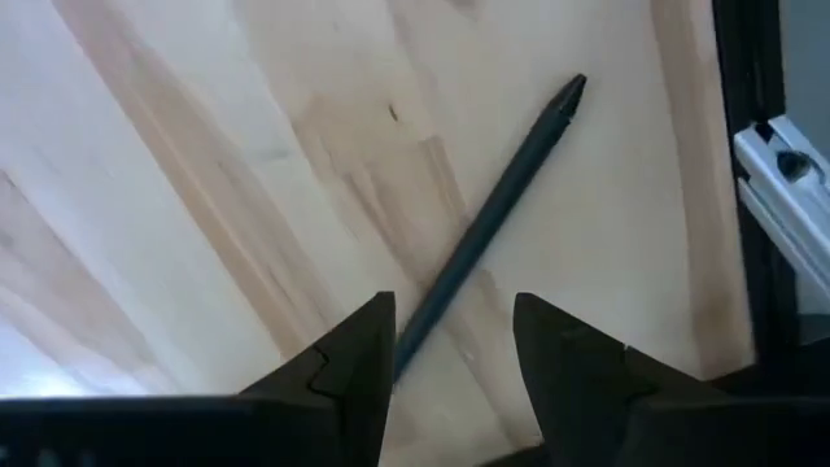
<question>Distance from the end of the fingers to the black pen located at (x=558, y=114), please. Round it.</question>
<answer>3 in</answer>
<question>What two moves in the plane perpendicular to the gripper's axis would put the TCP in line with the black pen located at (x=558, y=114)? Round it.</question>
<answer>right: 2 in; up: 2 in</answer>
